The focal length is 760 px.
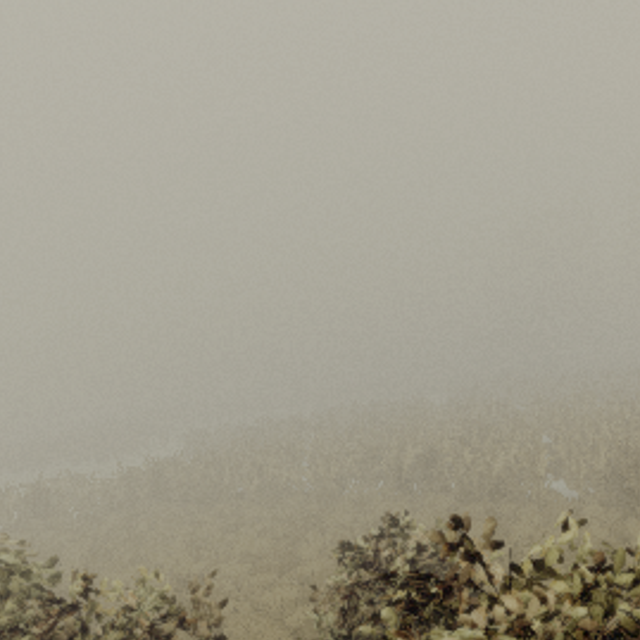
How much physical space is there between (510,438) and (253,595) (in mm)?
10031

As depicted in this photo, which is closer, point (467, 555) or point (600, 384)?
point (467, 555)

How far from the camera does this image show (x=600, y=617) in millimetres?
4432

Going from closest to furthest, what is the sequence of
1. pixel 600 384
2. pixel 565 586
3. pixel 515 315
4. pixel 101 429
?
pixel 565 586 → pixel 600 384 → pixel 101 429 → pixel 515 315

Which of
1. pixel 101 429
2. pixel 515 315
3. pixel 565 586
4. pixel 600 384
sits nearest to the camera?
pixel 565 586

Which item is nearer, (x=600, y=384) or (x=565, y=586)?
(x=565, y=586)

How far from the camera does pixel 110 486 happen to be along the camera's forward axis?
29.6 m

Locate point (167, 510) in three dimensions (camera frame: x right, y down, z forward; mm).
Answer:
(-4945, 6551, 26550)

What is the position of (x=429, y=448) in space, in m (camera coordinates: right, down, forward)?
(3.53, 4.11, 23.73)

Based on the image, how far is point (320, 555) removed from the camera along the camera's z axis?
1806 centimetres

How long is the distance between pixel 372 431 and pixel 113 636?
2436 centimetres

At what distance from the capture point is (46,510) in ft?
95.2

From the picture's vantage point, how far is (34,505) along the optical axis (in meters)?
28.9

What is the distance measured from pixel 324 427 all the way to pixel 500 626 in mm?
34623

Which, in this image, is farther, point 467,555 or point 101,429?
point 101,429

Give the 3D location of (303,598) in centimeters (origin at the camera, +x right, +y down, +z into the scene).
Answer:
(-30, 555, 1483)
